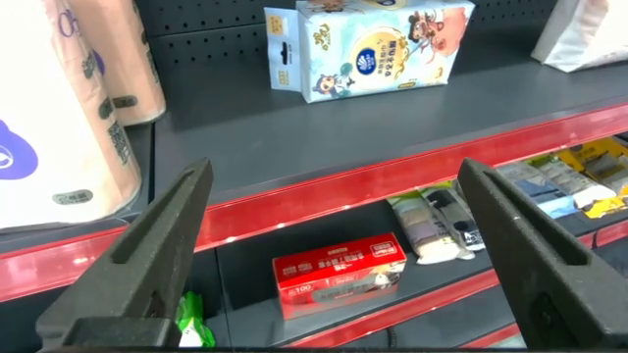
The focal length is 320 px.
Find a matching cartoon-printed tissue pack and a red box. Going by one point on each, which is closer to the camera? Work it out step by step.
Matching cartoon-printed tissue pack: at (354, 47), depth ≈ 37.6 cm
Red box: at (335, 276), depth ≈ 56.5 cm
Depths: 37.6 < 56.5
Closer: matching cartoon-printed tissue pack
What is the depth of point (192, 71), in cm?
50.3
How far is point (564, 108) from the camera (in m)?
0.40
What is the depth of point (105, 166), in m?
0.26
